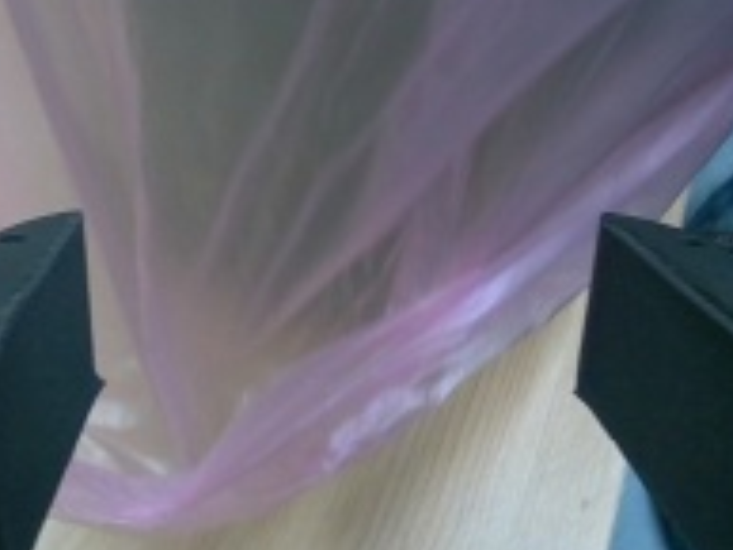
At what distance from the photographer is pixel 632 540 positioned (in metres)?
0.258

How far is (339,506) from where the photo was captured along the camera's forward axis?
0.201 m

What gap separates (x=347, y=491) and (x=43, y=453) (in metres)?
0.126

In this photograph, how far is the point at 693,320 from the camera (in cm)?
8.7

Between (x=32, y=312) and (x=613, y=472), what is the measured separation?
0.561ft

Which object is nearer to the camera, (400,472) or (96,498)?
(96,498)

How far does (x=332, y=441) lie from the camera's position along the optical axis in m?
0.195

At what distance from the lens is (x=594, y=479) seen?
215 millimetres

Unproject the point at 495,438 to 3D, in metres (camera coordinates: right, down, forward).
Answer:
(0.032, 0.042, 0.218)

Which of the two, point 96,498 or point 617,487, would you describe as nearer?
point 96,498

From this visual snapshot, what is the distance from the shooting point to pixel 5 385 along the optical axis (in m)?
0.076

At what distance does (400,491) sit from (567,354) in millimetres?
64

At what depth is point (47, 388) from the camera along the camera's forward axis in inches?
3.46

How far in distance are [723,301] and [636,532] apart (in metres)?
0.194

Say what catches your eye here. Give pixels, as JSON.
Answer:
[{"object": "pink bag", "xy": [286, 377]}]

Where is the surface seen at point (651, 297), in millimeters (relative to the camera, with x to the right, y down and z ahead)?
(31, 3, 95)

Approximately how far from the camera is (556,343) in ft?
0.778
